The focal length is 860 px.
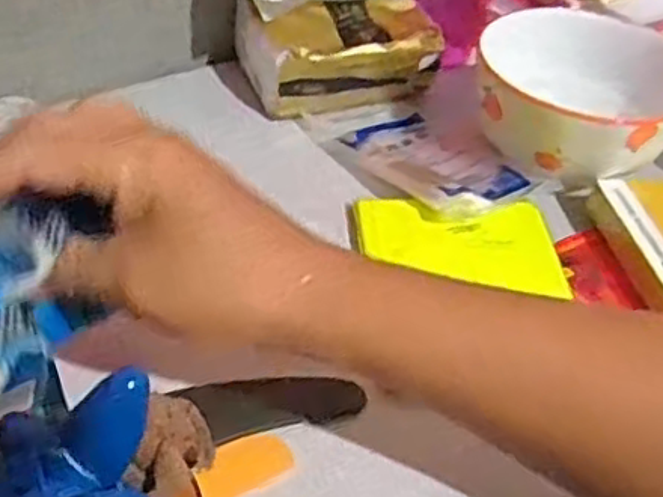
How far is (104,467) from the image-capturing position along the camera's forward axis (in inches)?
9.13

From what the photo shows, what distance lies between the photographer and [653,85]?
569 mm

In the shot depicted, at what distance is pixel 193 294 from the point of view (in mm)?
304

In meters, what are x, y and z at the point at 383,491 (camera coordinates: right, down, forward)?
(0.022, 0.106, 0.375)

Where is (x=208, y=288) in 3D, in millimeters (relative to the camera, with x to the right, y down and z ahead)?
(-44, 15, 304)

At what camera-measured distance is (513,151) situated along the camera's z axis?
0.539 meters

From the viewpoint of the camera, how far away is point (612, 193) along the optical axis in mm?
518

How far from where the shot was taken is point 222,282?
304 mm

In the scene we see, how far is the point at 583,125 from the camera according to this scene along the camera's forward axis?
50.4 cm

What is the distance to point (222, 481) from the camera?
0.371 meters

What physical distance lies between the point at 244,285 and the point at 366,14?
327 mm

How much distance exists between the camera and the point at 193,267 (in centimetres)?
30.3

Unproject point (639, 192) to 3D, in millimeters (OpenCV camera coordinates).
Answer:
(173, -31, 522)

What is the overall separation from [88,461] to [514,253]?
0.310m
